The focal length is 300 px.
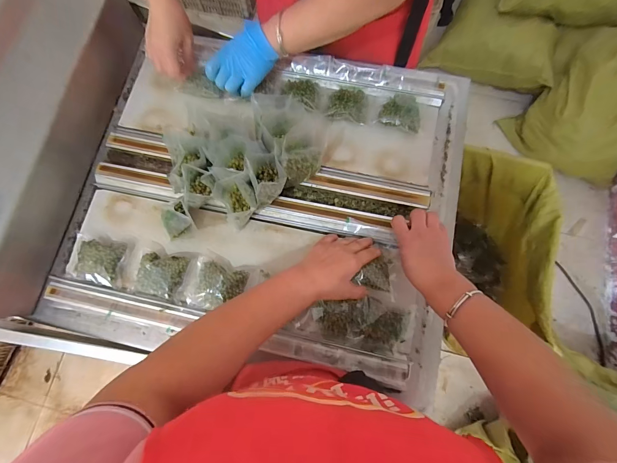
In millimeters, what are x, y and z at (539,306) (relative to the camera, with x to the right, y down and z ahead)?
(469, 151, 616)

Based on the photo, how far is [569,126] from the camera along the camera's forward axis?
43.71 inches

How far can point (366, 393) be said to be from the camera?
27.6 centimetres

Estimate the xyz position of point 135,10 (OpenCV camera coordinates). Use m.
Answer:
(-0.365, -0.466, 0.641)

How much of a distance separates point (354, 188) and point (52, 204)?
0.534m

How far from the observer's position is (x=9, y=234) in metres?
0.472

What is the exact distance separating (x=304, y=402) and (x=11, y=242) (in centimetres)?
54.1

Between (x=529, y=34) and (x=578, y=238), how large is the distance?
32.02 inches

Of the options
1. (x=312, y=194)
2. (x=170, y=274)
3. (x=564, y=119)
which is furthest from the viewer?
(x=564, y=119)

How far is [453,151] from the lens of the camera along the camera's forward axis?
1.865 feet

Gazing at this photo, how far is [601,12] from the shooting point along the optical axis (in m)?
1.121

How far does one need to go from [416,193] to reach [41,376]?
156.9cm

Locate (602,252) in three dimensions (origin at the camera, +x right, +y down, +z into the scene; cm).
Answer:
(114.0, 8.3, 117.9)

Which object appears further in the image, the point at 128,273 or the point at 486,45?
the point at 486,45

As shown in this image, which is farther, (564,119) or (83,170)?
(564,119)

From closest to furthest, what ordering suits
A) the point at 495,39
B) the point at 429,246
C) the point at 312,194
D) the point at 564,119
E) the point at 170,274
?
the point at 429,246 < the point at 170,274 < the point at 312,194 < the point at 564,119 < the point at 495,39

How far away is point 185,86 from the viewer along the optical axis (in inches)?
22.24

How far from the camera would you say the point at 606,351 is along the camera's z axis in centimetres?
115.6

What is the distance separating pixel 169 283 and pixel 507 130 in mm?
1487

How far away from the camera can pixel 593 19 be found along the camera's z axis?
1.145 metres

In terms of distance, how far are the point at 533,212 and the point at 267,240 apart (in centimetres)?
61.5

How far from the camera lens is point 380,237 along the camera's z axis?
1.688 ft

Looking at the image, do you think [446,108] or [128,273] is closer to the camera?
[128,273]
